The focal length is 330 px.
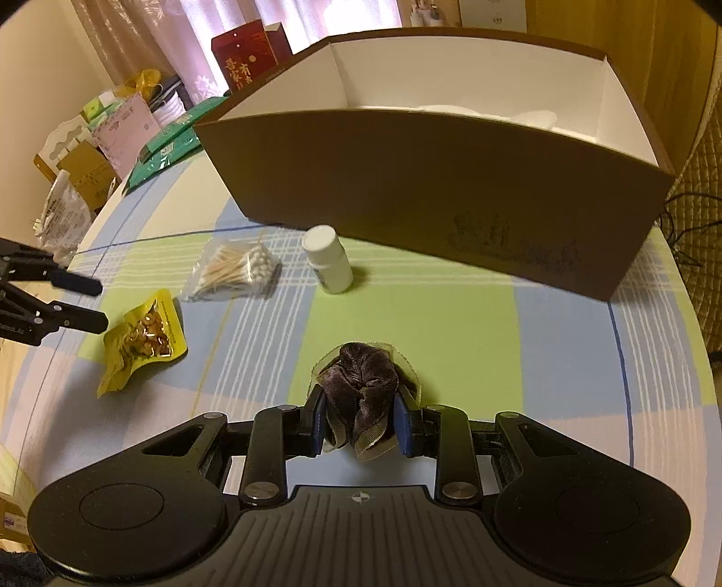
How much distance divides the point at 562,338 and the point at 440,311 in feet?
0.284

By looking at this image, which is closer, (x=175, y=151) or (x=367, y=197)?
(x=367, y=197)

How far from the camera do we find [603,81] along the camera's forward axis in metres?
0.224

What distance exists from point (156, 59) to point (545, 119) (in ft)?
6.024

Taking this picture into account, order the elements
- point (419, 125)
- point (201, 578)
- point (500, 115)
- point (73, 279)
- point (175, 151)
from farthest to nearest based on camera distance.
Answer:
point (175, 151), point (500, 115), point (73, 279), point (419, 125), point (201, 578)

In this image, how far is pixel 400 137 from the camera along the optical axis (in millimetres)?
173

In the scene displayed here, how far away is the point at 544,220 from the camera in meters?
0.172

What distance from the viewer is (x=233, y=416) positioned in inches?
8.49

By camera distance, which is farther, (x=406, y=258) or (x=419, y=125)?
(x=406, y=258)

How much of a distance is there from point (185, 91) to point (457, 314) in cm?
179.9

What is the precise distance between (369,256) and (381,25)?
138.7 cm

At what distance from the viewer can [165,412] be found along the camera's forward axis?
0.749 ft

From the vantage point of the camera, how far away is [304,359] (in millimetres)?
230

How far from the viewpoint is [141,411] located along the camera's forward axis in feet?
0.764

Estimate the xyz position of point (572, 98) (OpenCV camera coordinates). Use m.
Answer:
(0.239, -0.241, 0.266)

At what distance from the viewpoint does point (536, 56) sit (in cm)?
24.7

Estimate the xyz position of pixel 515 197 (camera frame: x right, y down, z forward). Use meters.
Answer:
(0.089, -0.066, 0.171)

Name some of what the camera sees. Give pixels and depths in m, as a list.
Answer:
- purple scrunchie (361, 393): 0.131 m
- yellow snack packet (142, 338): 0.253 m
